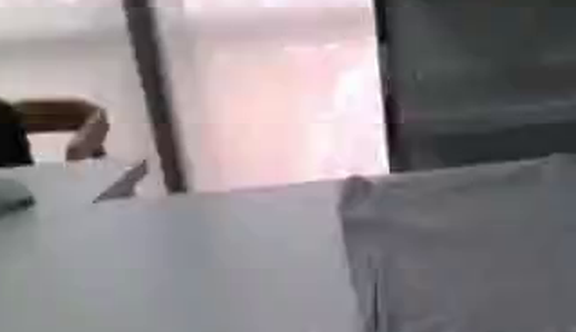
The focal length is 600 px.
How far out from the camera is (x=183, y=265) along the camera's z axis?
54.5 centimetres

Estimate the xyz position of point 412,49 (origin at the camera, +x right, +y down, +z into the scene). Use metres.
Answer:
(0.316, -0.293, 1.496)

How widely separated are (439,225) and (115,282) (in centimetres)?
28.5

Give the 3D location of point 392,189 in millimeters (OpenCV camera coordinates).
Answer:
(112, 25, 630)

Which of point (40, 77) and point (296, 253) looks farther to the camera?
point (40, 77)

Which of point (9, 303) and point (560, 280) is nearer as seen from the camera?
point (560, 280)

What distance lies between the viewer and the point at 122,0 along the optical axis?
1.84 metres

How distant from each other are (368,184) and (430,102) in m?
0.68

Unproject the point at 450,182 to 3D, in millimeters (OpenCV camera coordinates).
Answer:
(174, 17, 620)

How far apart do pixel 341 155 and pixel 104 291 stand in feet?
4.50

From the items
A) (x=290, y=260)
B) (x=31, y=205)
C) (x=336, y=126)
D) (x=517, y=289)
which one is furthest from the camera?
(x=336, y=126)

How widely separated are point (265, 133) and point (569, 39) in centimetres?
92.5

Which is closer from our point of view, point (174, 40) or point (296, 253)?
point (296, 253)

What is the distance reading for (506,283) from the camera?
41.1cm

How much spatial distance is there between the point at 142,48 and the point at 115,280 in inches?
56.02

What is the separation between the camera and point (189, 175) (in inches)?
77.95

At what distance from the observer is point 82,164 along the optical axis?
3.030ft

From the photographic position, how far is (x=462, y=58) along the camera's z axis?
58.44 inches

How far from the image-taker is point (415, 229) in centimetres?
52.7

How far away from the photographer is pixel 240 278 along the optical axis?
19.80 inches

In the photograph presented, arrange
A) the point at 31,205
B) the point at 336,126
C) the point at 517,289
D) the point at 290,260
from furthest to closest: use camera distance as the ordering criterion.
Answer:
the point at 336,126, the point at 31,205, the point at 290,260, the point at 517,289

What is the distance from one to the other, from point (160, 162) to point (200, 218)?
1.37 meters

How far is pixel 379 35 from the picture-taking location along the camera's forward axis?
149.3 cm
